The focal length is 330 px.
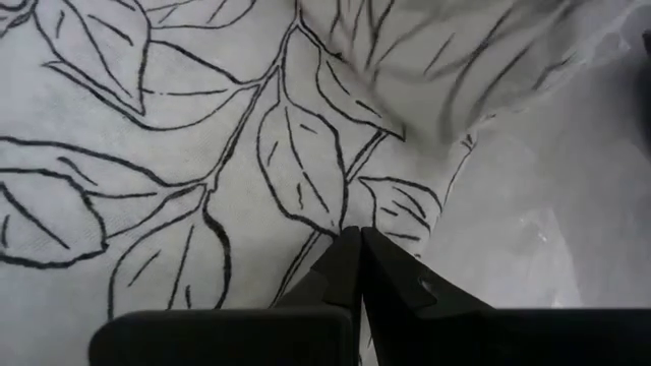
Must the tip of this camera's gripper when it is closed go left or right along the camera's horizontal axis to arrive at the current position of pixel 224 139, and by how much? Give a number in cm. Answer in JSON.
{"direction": "left", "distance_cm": 4.1}

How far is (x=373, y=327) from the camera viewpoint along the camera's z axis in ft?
0.286

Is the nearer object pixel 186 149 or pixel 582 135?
pixel 186 149

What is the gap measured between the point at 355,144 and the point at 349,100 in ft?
0.055

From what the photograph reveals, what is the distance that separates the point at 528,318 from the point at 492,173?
0.119 meters

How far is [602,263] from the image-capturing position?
14.9cm

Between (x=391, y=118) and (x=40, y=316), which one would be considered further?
(x=391, y=118)

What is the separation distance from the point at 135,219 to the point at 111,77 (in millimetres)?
41

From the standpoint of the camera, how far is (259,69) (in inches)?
4.18

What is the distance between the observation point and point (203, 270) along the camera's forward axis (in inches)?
3.53

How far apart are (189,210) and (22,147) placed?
42mm

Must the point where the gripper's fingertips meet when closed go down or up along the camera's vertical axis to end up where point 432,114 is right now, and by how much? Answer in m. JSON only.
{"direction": "up", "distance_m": 0.044}

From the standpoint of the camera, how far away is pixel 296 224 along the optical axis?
0.331 ft

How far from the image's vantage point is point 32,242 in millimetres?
77

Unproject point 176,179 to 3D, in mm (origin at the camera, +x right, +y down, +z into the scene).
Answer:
(-42, -2, 92)

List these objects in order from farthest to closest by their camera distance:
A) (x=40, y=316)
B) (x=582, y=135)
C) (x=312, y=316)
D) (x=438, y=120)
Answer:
(x=582, y=135)
(x=438, y=120)
(x=40, y=316)
(x=312, y=316)

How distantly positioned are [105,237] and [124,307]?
0.018 meters

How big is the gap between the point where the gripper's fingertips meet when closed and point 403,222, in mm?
18

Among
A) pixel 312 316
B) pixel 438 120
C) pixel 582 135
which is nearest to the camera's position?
pixel 312 316

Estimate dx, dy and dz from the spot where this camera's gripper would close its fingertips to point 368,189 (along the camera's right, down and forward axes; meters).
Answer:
(0.004, -0.018, 0.002)

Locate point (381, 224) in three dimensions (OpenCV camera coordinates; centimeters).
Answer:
(1.8, 1.3, 11.1)

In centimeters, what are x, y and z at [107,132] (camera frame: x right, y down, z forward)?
(-6.0, -1.4, 8.8)

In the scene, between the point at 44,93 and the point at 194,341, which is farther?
the point at 44,93

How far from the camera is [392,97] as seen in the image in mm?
116

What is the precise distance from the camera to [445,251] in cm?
12.3

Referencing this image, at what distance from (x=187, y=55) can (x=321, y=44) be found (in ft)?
0.149

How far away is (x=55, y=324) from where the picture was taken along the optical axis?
0.249ft
